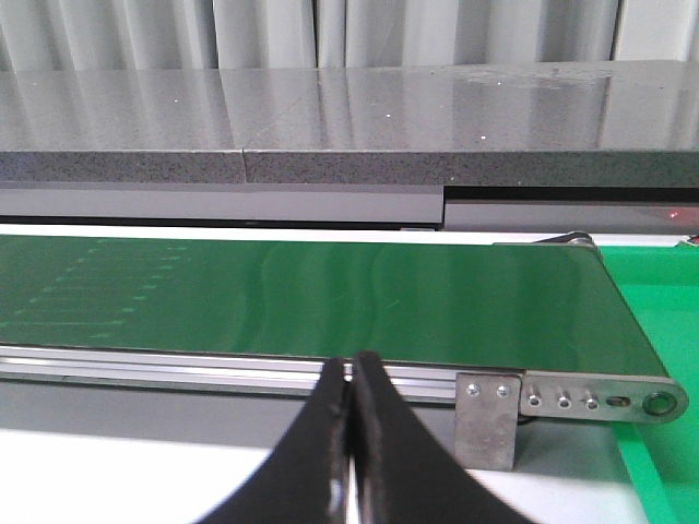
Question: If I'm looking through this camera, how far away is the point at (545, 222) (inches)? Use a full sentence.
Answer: The point at (545, 222) lies at roughly 23.5 inches from the camera.

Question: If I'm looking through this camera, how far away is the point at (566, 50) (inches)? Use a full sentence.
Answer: The point at (566, 50) lies at roughly 43.5 inches from the camera.

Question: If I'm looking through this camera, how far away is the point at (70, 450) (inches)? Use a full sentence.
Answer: The point at (70, 450) lies at roughly 13.4 inches from the camera.

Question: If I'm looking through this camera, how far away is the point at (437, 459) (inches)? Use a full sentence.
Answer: The point at (437, 459) lies at roughly 3.0 inches from the camera.

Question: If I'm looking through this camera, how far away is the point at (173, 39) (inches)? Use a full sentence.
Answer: The point at (173, 39) lies at roughly 47.2 inches from the camera.

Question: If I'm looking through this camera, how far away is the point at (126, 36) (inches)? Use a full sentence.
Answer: The point at (126, 36) lies at roughly 47.1 inches from the camera.

